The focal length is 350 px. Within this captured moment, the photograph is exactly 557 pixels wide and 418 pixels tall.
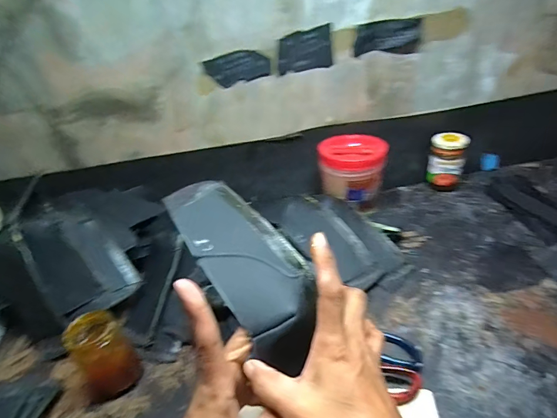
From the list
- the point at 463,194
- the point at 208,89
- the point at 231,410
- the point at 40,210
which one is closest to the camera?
the point at 231,410

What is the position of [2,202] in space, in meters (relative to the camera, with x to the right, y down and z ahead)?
(-0.503, -0.011, 0.639)

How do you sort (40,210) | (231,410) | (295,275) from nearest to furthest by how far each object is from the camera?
(231,410) → (295,275) → (40,210)

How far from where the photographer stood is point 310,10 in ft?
1.936

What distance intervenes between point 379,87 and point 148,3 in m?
0.432

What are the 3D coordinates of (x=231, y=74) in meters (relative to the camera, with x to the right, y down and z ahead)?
(-0.084, -0.240, 0.627)

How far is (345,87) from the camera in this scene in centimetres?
67.2

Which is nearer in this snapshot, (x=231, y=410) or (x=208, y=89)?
(x=231, y=410)

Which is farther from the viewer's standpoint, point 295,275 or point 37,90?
point 37,90

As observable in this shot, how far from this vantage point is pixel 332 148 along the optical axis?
660 mm

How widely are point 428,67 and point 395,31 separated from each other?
0.098 metres

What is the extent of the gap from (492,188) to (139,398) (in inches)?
29.27

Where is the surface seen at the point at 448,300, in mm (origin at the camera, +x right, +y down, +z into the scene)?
(257, 138, 527)

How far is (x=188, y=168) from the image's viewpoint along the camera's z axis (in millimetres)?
713

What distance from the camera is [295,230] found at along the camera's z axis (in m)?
0.572

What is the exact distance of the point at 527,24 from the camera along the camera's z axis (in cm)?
65.6

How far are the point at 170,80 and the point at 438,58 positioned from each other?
49.8cm

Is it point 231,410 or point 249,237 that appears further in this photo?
point 249,237

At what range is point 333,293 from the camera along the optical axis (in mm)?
256

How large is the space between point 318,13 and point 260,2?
99 millimetres

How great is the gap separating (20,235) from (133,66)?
0.328 m

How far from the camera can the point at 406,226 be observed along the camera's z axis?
664 mm

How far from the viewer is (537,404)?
0.400m
